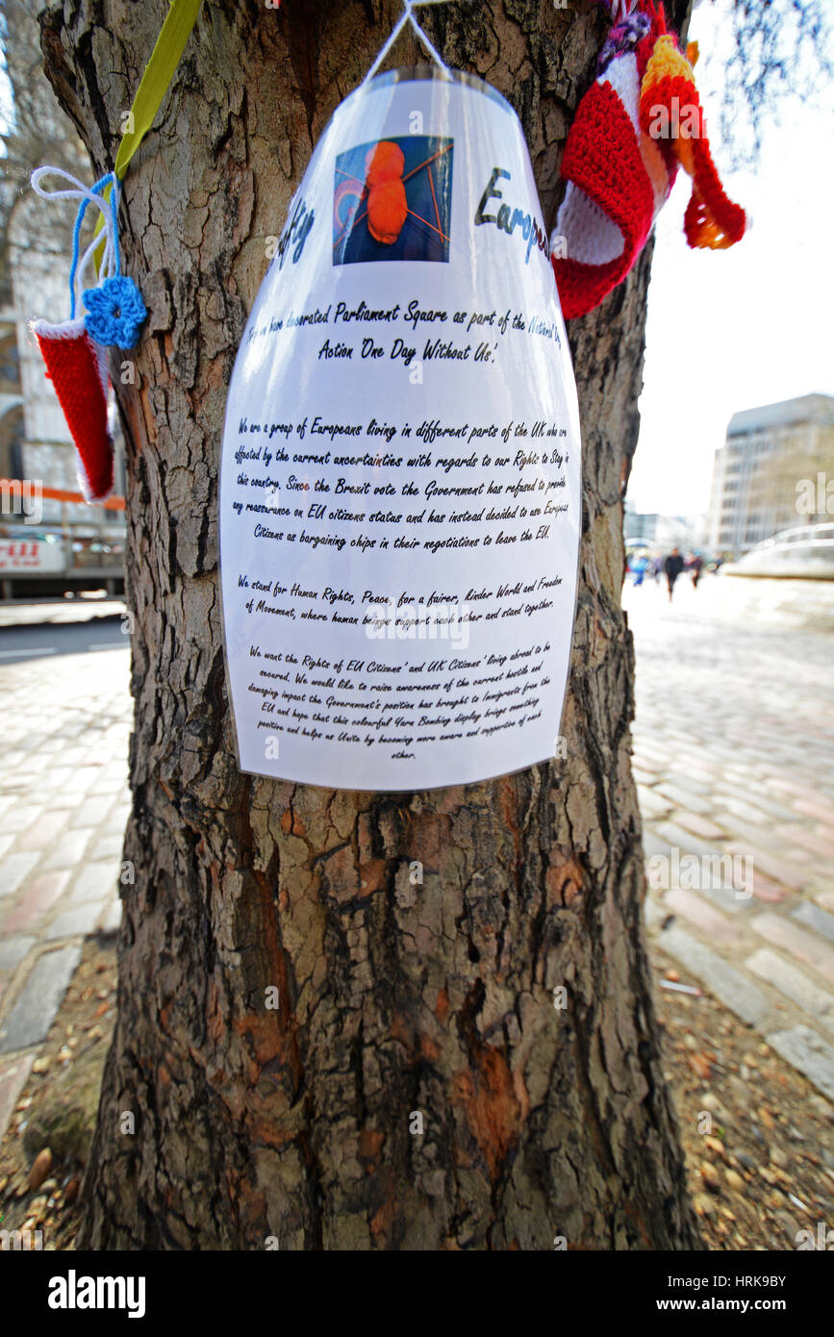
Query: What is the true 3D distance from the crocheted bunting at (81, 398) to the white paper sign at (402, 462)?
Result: 20.2 cm
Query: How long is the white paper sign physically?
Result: 29.5 cm
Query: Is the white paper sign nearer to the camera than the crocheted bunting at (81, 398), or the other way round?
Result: the white paper sign
